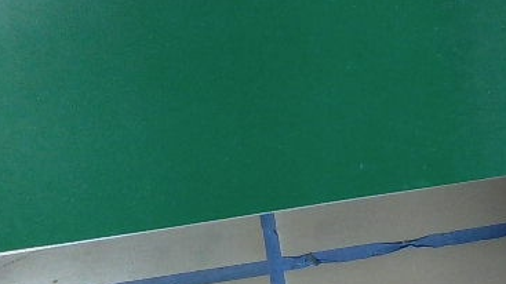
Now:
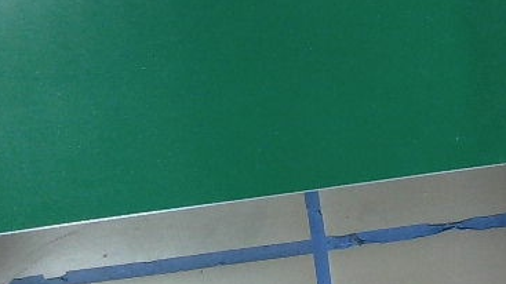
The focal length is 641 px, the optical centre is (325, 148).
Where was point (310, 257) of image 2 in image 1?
[266, 278]
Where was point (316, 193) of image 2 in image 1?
[274, 214]
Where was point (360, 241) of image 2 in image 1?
[316, 261]
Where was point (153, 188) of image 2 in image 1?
[101, 213]
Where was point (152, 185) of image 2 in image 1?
[100, 210]
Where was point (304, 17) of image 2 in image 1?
[253, 38]
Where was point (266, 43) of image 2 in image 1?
[216, 65]
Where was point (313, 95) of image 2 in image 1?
[264, 117]
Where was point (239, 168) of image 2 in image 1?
[189, 192]
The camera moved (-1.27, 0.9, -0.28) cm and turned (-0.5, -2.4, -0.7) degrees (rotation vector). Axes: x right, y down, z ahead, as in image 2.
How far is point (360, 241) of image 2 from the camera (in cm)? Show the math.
Match in image 1: (316, 261)
Lens distortion: small
With the camera's turn undone = (316, 261) rotated by (0.5, 2.4, 0.7) degrees = (342, 255)
Disparity in x = 342 - 360 = -18 px
Pixels from centre = 342 - 325 = 17 px
Depth = (focal length × move right - pixels from centre × move ahead) / disparity = (641 × (-1.27) - 17 × (-0.28)) / (-18) = (-814.07 - (-4.76)) / (-18) = -809.31 / (-18) = 45.0 cm
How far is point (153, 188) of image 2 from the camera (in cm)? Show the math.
Match in image 1: (101, 213)
Lens distortion: small
With the camera's turn undone = (101, 213) rotated by (0.5, 2.4, 0.7) degrees = (130, 204)
Disparity in x = 130 - 153 = -23 px
Pixels from centre = 130 - 325 = -195 px
Depth = (focal length × move right - pixels from centre × move ahead) / disparity = (641 × (-1.27) - (-195) × (-0.28)) / (-23) = (-814.07 - 54.6) / (-23) = -868.67 / (-23) = 37.8 cm
